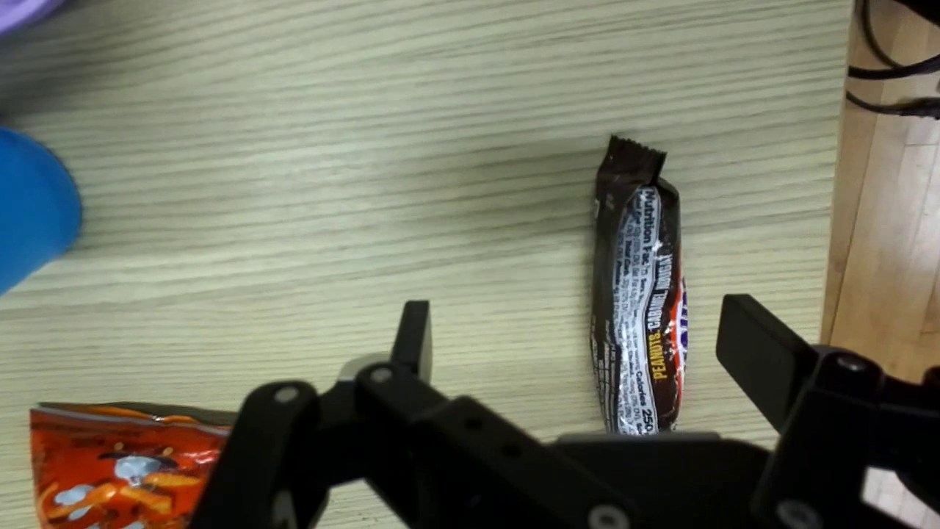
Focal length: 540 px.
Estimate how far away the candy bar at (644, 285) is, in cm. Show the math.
Real size: about 3.4 cm
Opposite edges: (591, 284), (685, 286)
Size in the image = sqrt((685 - 591)^2 + (286 - 284)^2) = 94 px
Depth = focal length * real size / size in the image = 540 * 3.4 / 94 = 19.5 cm
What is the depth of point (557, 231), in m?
0.220
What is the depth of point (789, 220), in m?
0.219
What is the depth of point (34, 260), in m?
0.187
